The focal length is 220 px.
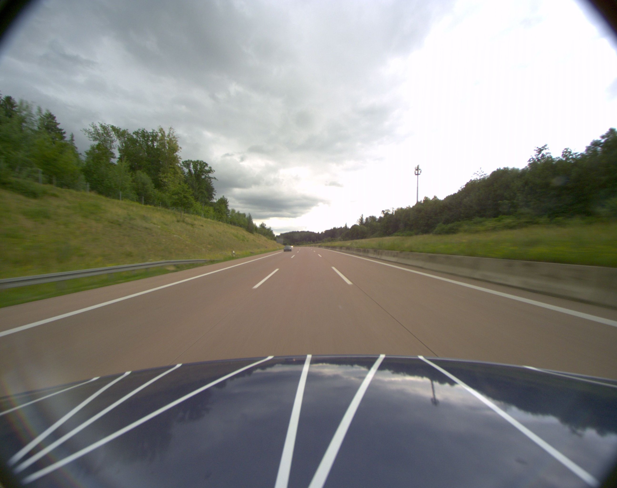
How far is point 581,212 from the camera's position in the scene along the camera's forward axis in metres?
33.8

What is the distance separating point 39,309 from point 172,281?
4708 millimetres

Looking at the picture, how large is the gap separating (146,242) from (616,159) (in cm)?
5979

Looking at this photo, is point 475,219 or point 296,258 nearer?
point 296,258

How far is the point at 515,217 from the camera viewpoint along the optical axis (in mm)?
39135

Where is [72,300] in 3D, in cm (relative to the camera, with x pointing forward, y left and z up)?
(751, 824, -186)

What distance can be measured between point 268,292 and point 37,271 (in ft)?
40.4

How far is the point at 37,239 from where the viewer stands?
13545 millimetres

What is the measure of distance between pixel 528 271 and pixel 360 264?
10055 mm

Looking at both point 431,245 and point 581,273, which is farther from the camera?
point 431,245

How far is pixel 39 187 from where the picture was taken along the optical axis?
19.1m

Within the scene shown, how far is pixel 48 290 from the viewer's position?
9.21 meters

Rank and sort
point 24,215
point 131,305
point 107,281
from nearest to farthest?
1. point 131,305
2. point 107,281
3. point 24,215

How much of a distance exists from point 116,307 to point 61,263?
1040 cm

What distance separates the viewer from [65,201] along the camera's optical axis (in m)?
21.8

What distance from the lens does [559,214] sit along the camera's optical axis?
3608cm

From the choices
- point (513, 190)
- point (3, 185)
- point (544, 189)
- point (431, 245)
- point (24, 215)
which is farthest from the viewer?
point (513, 190)

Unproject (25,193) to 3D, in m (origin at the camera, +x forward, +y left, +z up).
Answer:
(18.31, 24.00, 4.44)

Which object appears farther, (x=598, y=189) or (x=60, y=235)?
(x=598, y=189)

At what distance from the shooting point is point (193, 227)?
41255mm

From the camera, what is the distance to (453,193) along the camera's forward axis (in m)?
67.8

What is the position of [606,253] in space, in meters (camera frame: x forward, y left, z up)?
(5.71, -7.82, -0.19)

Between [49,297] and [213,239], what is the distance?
34533 millimetres
